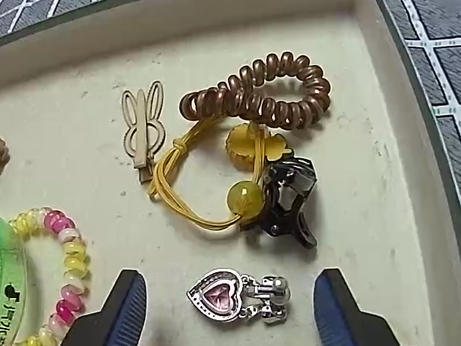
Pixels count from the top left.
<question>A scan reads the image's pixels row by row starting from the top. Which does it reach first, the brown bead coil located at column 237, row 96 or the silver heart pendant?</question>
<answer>the brown bead coil</answer>
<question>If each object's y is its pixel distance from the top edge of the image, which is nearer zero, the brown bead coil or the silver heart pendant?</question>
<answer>the brown bead coil</answer>
